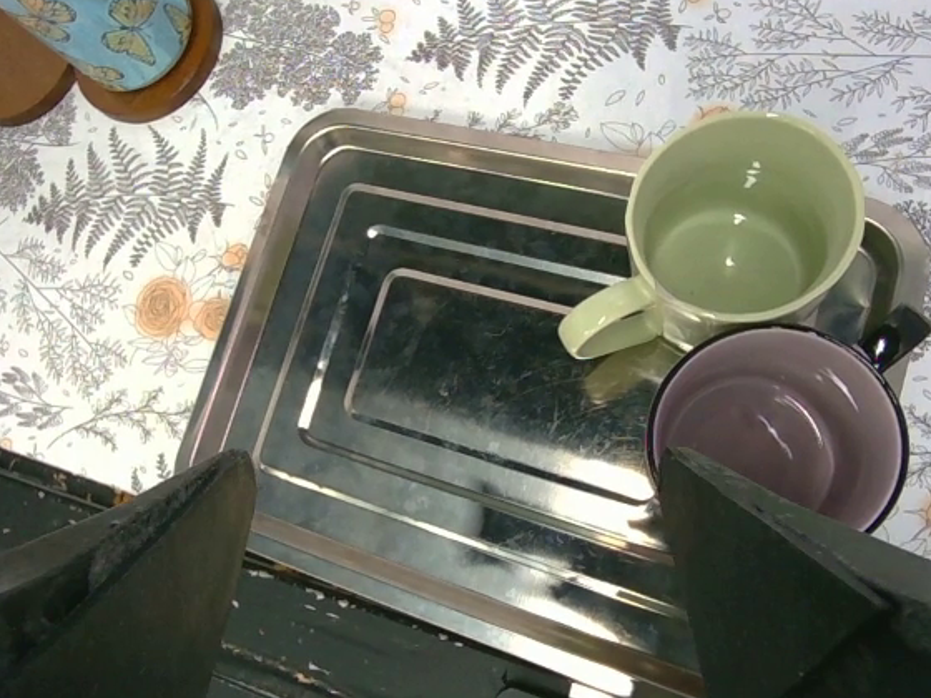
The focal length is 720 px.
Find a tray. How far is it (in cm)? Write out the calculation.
Location: (444, 441)
Edge pixels: (432, 621), (594, 152)
Apparent size = √((594 - 432)² + (621 - 152)²) = 496 px
Real size ≈ 26.1 cm
Depth = focal length · real size / apparent size = 720 · 26.1 / 496 = 37.9 cm
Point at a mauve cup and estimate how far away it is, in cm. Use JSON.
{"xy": [777, 403], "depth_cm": 33.5}
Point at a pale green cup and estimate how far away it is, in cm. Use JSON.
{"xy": [743, 220], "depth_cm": 35.4}
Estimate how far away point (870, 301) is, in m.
0.341
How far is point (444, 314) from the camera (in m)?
0.397
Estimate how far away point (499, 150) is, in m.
0.401
